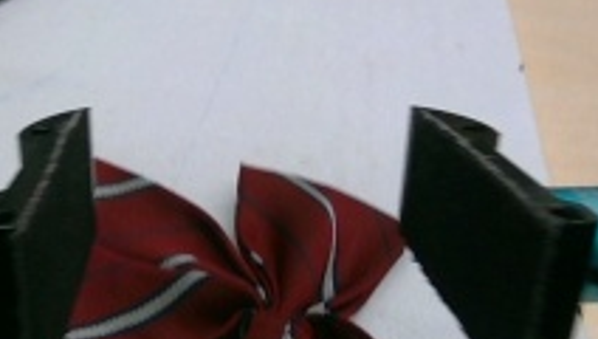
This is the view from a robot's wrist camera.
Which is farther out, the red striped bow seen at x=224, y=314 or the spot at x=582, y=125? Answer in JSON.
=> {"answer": "spot at x=582, y=125"}
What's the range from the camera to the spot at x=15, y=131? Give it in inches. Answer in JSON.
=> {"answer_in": 8.9}
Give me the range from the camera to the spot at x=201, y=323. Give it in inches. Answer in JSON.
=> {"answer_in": 6.4}
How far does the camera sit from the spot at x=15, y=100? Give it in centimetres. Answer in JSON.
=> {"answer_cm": 24.0}
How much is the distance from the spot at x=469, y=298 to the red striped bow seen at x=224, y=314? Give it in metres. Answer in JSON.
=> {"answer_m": 0.084}
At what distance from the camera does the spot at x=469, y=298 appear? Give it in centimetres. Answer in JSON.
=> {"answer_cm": 9.3}
